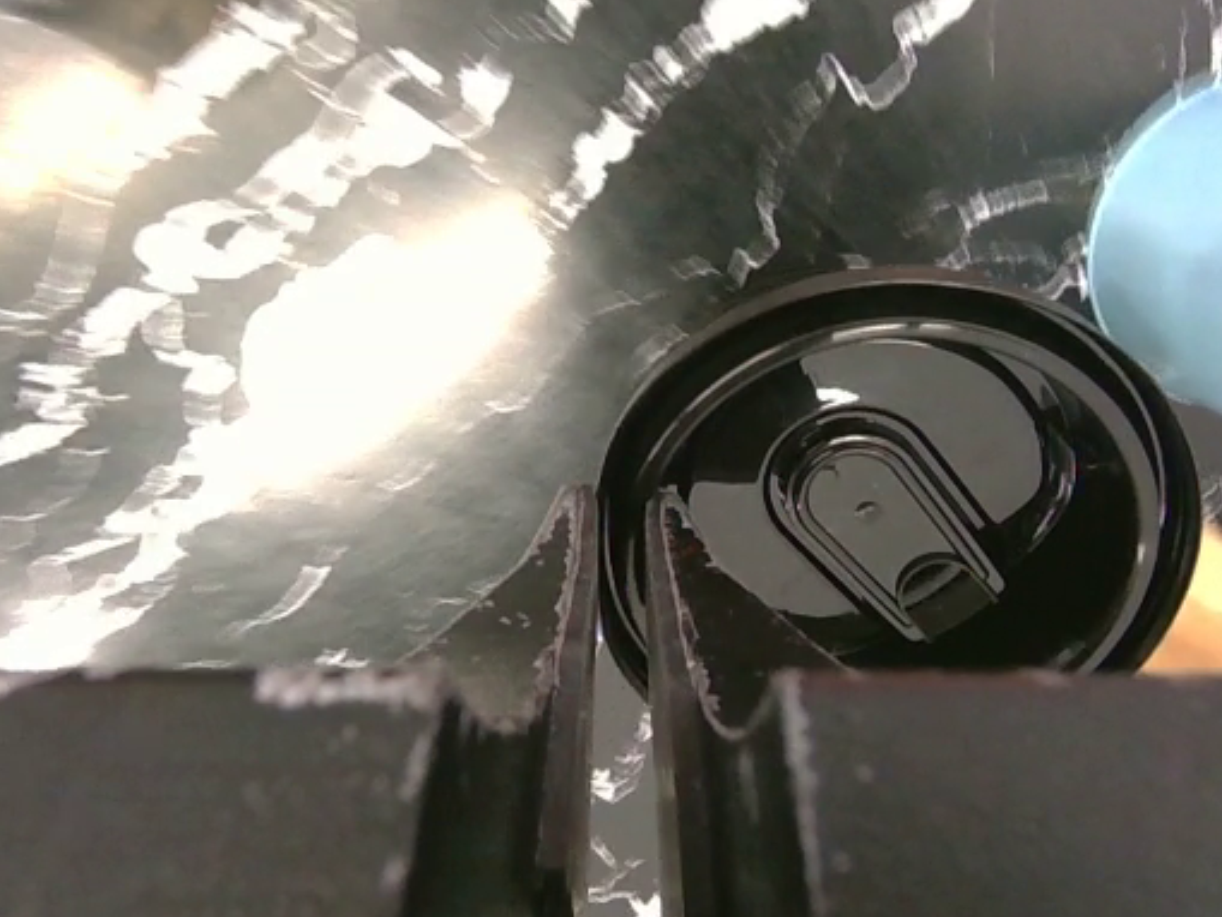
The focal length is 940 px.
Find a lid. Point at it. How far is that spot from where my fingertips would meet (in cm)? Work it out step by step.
Where the fingertips would meet: pixel (622, 512), depth ~ 14.9 cm
Lid: pixel (920, 457), depth ~ 15.7 cm
Ahead = object depth - fingertip depth = 15.7 - 14.9 = 0.8 cm
Right of the fingertips ~ 5.0 cm
Down from the fingertips ~ -0.8 cm
Total distance = sqrt(ahead**2 + right**2 + down**2) = sqrt(0.8**2 + 5.0**2 + (-0.8)**2) = 5.1 cm
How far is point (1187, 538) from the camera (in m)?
0.148
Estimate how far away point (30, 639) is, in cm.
32.2
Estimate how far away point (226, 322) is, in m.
0.297
